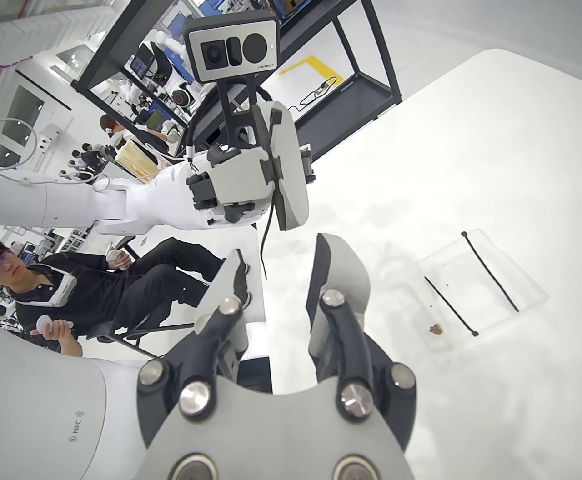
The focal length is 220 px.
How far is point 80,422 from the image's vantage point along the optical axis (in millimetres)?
277

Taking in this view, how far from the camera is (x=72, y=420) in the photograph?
0.886ft

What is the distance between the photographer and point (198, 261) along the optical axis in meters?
1.086

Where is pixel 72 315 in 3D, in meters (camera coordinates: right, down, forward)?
(-0.933, 0.337, 0.915)

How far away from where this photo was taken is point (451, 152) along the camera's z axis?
0.328 meters

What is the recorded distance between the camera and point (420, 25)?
5.315ft

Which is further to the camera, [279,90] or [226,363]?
[279,90]

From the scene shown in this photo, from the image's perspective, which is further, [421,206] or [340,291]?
[421,206]

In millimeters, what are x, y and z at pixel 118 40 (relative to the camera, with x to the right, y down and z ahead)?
(-439, -528, 518)

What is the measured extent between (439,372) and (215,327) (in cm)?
27.3

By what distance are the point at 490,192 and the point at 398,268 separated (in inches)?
6.24

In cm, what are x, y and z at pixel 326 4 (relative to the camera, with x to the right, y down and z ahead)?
(12.6, -70.9, 59.9)

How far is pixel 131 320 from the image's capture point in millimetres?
955

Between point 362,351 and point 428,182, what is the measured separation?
0.352 m

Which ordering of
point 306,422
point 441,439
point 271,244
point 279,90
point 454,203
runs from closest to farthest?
point 306,422 < point 441,439 < point 454,203 < point 271,244 < point 279,90

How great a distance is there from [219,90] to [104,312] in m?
1.209

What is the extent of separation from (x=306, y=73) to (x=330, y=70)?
386mm

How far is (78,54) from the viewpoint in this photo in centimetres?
315.0

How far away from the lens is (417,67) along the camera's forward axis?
4.651ft

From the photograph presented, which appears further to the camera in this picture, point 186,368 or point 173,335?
point 173,335

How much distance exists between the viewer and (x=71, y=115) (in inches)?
127.61

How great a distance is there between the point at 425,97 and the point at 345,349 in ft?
1.731

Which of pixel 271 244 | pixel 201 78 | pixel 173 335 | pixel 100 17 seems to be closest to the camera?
pixel 201 78
